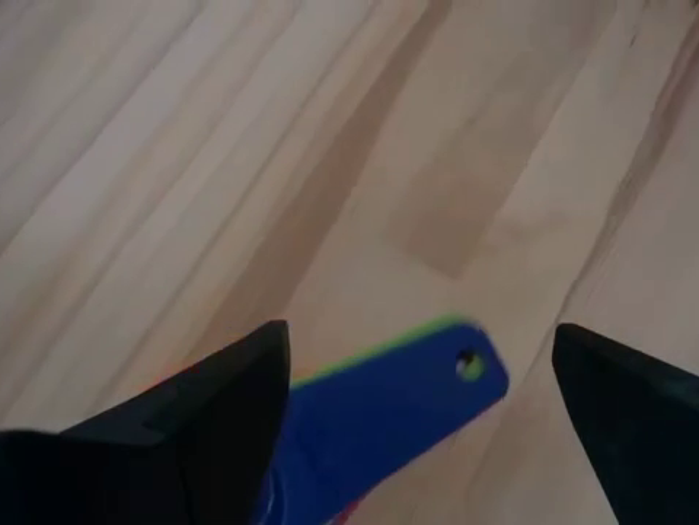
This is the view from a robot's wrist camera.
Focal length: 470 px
Q: How far off is the spot at pixel <179, 234> from the spot at pixel <523, 444>? Give it in cm.
A: 19.1 cm.
Q: From where this photo was taken, how far away is the spot at pixel <523, 444>? Give it in cm.
A: 19.6 cm.
Q: Please verify whether the lens is less than 50 cm from the spot at pixel <600, 271>.
A: Yep.
